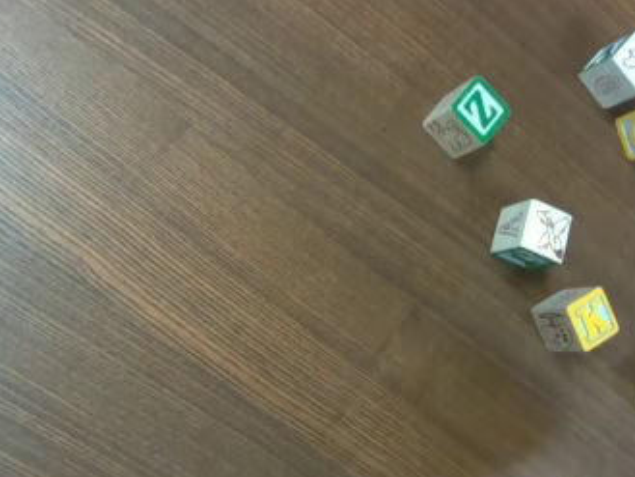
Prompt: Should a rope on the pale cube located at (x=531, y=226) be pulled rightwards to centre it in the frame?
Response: no

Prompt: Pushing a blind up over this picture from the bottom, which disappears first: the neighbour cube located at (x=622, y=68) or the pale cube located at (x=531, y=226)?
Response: the pale cube

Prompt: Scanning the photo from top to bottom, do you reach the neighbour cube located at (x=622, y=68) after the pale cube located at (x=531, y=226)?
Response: no

